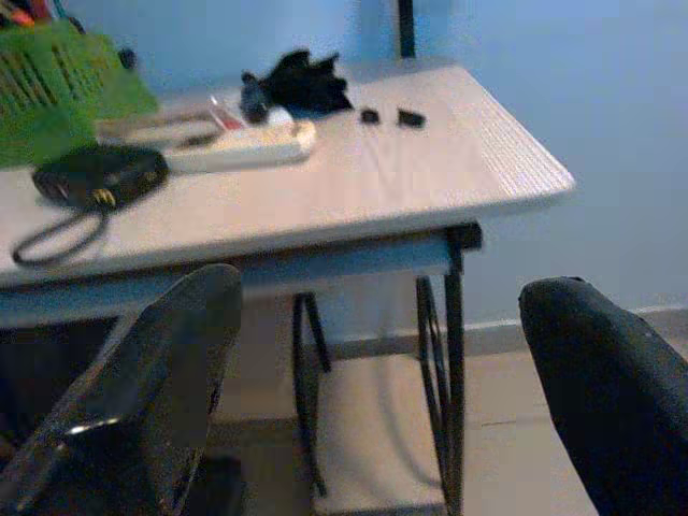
Question: Tell me the distance from the camera to the white power strip located at (242, 146). (Unit: mm)
Answer: Roughly 362 mm.

Question: Tell me the distance from the camera to the surface at (194, 334). (Unit: mm)
Answer: Roughly 73 mm.

Question: Tell me the distance from the camera to the black pouch located at (99, 175). (Unit: mm)
Answer: Roughly 334 mm.

Question: Tell me the distance from the camera to the surface at (543, 360). (Unit: mm)
Answer: Roughly 91 mm.

Question: Tell me the distance from the camera to the surface at (469, 110). (Unit: mm)
Answer: Roughly 406 mm.

